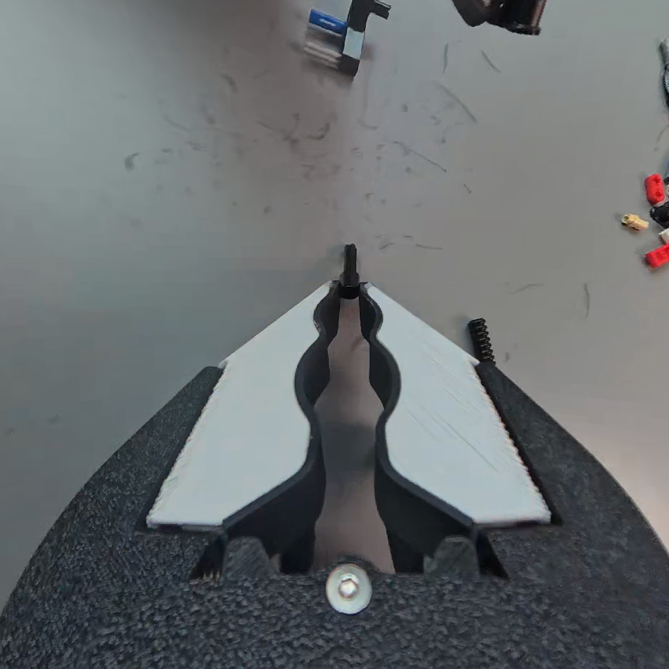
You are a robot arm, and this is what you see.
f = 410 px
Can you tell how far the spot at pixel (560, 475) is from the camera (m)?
0.069 m
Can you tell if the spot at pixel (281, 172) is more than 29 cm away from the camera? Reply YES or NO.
NO
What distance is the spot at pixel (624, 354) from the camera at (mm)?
183 mm
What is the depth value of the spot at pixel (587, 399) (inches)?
6.9 in
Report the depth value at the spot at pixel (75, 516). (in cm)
6.6 cm
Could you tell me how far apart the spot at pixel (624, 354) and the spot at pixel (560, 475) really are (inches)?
5.9 in
